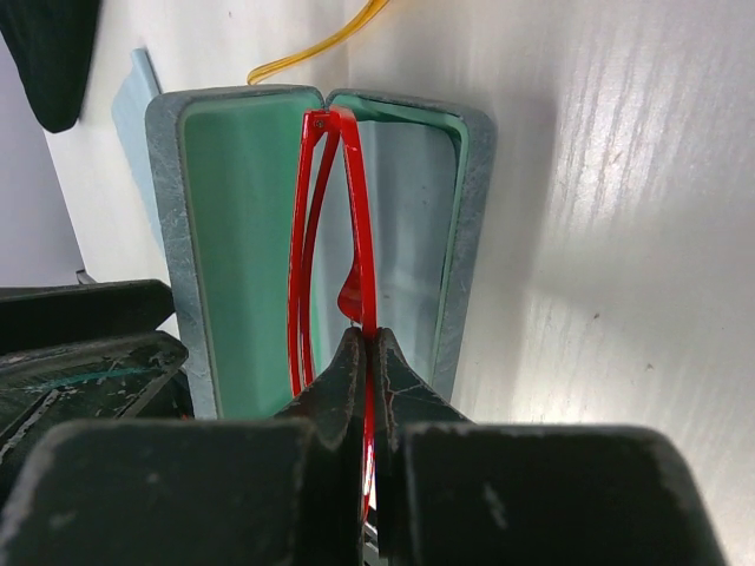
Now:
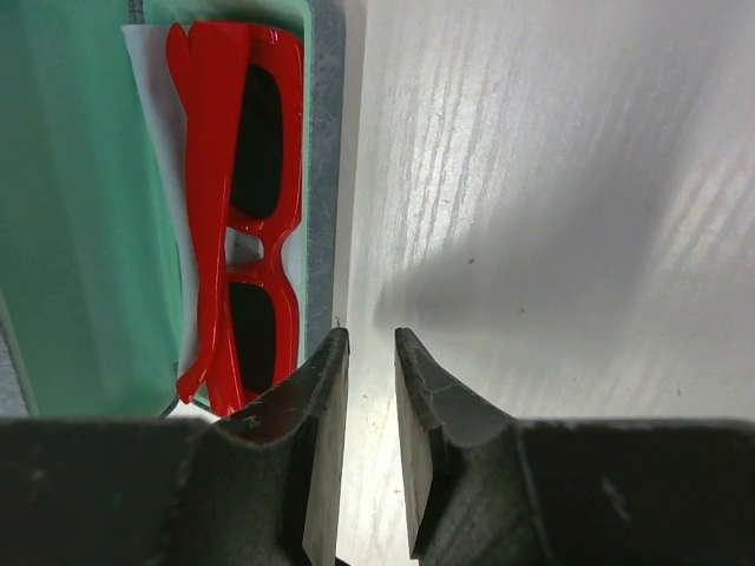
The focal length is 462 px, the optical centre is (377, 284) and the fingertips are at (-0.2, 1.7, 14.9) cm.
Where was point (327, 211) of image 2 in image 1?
[464, 287]
